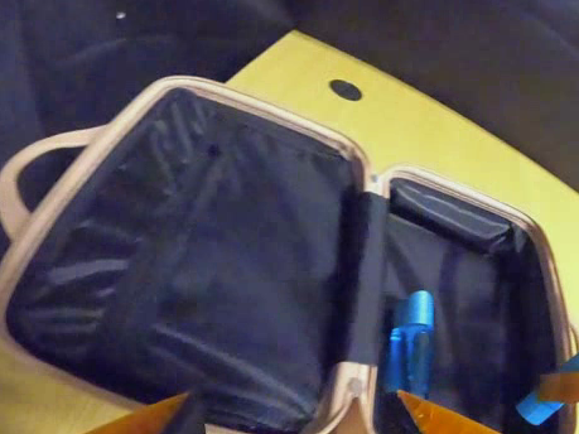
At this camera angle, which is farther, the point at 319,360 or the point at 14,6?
the point at 14,6

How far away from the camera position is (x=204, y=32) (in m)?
0.62

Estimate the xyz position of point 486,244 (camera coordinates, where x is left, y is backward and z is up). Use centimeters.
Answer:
(-23.3, -43.9, -3.6)

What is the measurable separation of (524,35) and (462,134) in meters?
0.23

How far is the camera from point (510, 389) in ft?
1.08

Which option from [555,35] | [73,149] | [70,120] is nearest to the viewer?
[73,149]

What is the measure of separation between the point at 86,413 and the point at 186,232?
16.8 centimetres

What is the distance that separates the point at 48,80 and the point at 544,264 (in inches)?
27.71

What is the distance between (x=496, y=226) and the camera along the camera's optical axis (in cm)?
42.7

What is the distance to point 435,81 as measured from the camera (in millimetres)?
619

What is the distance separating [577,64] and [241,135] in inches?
20.66

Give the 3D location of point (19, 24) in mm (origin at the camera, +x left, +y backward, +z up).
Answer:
(346, -376, 279)

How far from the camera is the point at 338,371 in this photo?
245mm

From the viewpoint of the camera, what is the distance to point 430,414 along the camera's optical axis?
0.11 metres

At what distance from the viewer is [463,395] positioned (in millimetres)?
319

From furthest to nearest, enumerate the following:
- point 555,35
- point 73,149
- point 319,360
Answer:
point 555,35, point 73,149, point 319,360

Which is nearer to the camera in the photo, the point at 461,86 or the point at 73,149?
the point at 73,149

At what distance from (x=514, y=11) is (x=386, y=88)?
270 mm

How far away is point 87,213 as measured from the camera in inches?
10.50

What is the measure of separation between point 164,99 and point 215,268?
0.19m

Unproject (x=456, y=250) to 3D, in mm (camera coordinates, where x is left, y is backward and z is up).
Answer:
(-192, -438, -44)

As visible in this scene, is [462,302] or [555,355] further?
[462,302]

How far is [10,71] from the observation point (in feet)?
1.31
